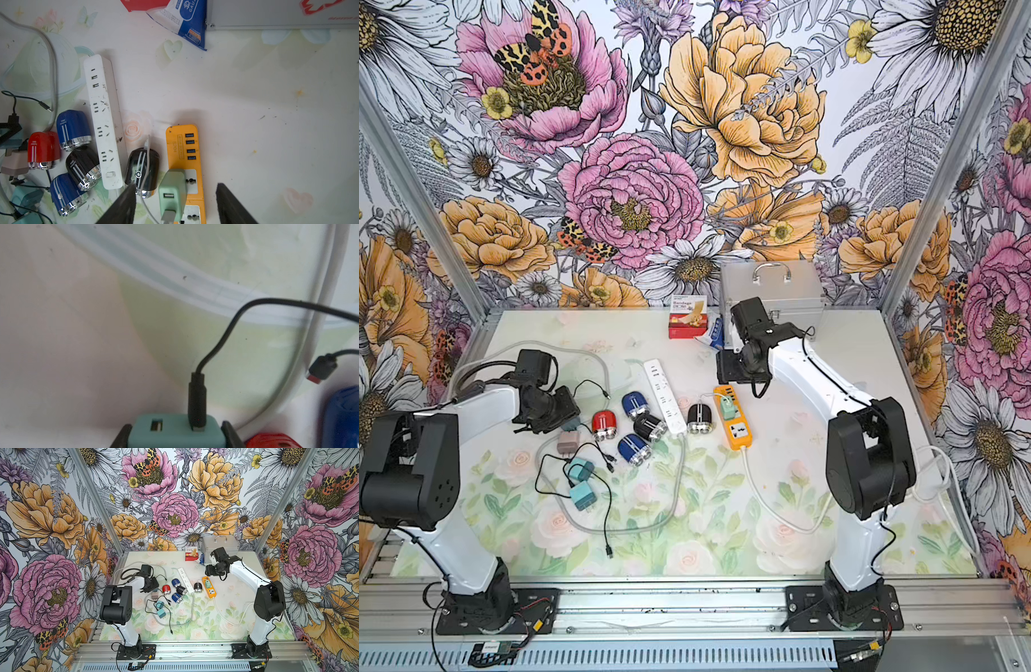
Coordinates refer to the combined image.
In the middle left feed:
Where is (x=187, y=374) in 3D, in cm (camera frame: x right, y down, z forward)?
(0.5, 2.0, 11.1)

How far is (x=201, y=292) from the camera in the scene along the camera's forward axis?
0.341ft

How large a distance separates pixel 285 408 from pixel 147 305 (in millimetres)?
120

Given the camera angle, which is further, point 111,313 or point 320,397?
point 320,397

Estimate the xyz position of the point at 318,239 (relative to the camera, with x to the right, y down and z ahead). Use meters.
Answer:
(0.090, -0.059, 0.123)

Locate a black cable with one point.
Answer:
(294, 302)

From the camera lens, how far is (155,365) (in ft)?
0.34

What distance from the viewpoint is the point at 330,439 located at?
0.14 meters

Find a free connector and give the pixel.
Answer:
(322,370)

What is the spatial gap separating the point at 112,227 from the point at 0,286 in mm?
52

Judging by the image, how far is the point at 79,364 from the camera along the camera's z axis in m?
0.09

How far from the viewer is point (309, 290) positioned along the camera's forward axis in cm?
12.8

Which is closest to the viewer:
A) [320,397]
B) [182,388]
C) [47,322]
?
[47,322]

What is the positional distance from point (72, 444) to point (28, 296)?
7.0 centimetres

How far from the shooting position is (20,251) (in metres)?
0.08

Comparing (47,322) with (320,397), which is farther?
(320,397)

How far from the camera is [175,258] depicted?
96mm

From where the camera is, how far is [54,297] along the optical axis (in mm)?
83
